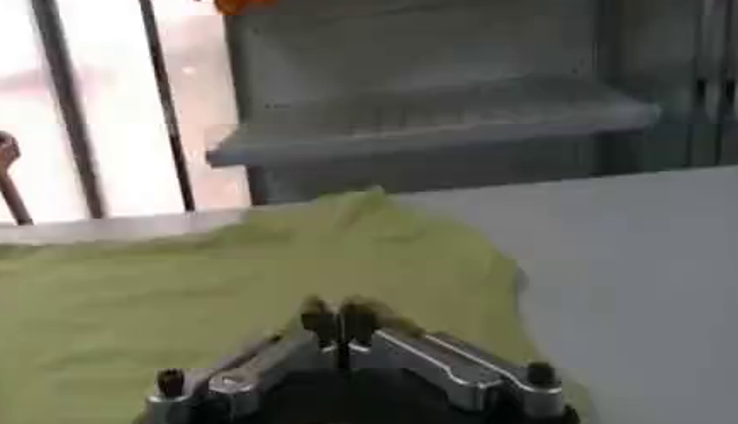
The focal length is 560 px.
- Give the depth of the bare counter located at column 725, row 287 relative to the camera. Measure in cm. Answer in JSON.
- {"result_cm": 38.2}
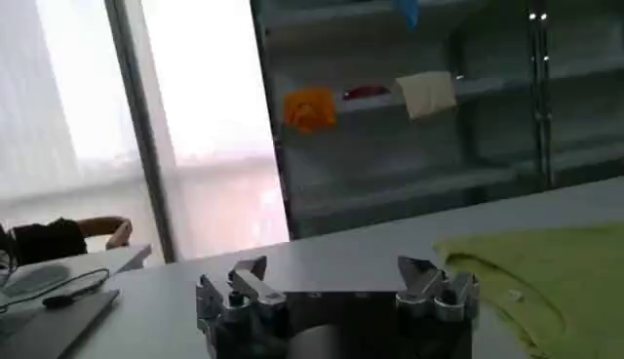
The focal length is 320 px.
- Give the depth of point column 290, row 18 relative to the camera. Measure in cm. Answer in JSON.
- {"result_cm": 118.7}
